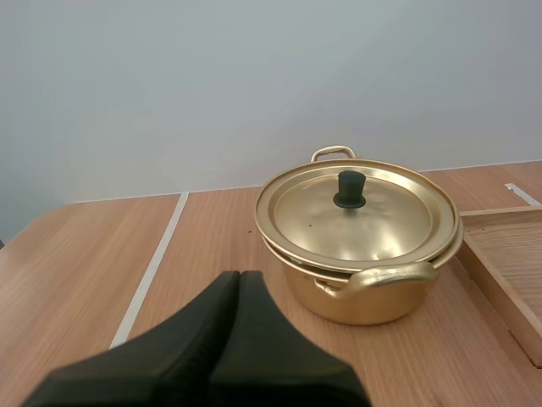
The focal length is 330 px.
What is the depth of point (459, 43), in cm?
40.2
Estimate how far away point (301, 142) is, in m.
0.468
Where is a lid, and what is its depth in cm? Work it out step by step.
Pixel: (351, 215)
Endpoints: (267, 184), (446, 248)
Apparent size = sqrt((446 - 267)**2 + (248 - 184)**2) = 190 px
Actual size ~ 16.7 cm
Depth = focal length * actual size / apparent size = 330 * 16.7 / 190 = 29.0 cm
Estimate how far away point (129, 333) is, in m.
0.280
